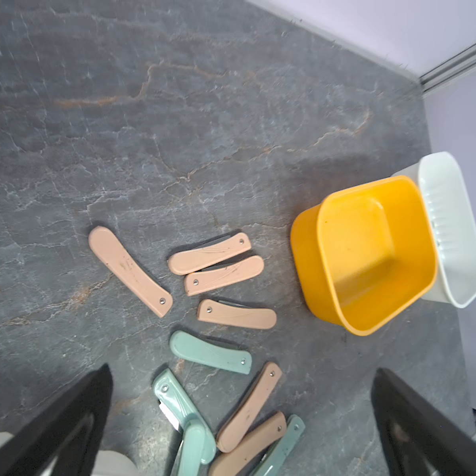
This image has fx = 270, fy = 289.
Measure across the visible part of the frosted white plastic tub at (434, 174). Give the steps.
Real span ≈ 24.8 cm
Opposite edges: (423, 156), (460, 307)
Span in pixels = sqrt((460 - 423)^2 + (307 - 156)^2) = 155 px
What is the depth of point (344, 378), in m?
0.379
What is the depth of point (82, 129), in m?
0.256
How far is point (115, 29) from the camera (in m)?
0.284
